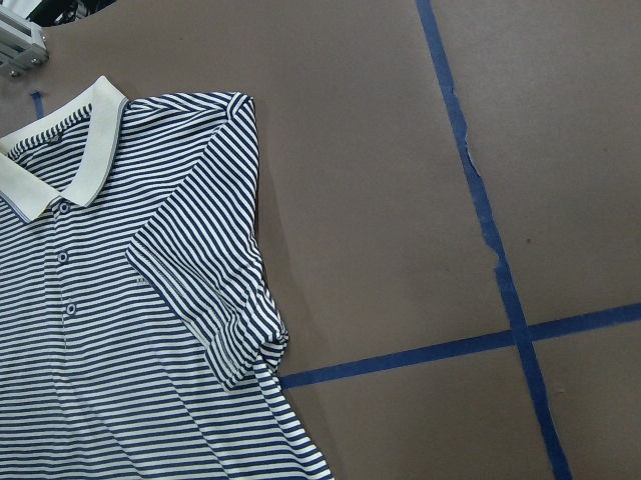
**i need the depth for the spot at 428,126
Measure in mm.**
339 millimeters

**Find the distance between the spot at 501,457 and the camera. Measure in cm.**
29.1 centimeters

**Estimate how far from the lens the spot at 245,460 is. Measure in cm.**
34.5 centimeters

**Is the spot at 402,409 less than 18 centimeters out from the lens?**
nope

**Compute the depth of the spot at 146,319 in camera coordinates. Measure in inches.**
15.6 inches

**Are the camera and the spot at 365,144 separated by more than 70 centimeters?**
nope

